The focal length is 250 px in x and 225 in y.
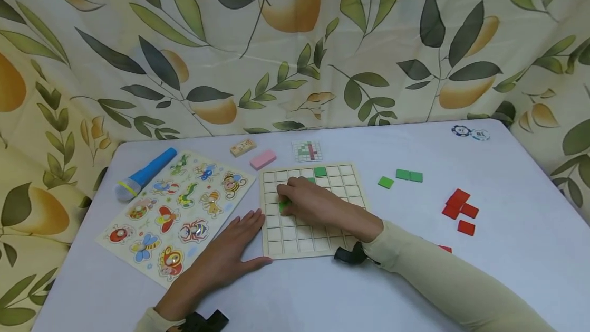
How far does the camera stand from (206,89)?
527 mm

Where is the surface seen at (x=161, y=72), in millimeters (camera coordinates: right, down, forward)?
(-266, -207, 481)

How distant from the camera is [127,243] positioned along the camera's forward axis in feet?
1.581

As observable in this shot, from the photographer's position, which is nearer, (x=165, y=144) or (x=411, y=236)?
(x=411, y=236)

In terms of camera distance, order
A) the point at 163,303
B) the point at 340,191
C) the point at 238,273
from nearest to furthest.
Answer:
the point at 163,303
the point at 238,273
the point at 340,191

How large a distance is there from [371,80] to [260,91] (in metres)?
0.236

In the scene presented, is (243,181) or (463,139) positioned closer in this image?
(243,181)

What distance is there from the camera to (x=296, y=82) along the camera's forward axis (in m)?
0.538

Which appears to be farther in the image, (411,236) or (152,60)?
(152,60)

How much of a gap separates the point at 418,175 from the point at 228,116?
0.458m

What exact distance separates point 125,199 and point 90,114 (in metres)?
0.238

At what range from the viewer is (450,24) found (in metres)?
0.459

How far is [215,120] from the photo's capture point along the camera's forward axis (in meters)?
0.620

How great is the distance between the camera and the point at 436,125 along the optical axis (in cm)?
67.9

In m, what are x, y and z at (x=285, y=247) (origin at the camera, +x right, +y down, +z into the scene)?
(-0.019, 0.171, 0.481)

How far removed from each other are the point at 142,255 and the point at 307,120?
0.491 meters

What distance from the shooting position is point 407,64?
0.526 m

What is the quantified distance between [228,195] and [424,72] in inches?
19.53

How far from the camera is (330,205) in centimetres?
42.7

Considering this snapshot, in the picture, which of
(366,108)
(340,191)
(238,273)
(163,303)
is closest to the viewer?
(163,303)

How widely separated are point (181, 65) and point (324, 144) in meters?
0.370

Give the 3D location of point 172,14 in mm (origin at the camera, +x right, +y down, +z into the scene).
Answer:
(-194, -268, 385)

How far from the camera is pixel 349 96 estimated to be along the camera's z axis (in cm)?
58.1
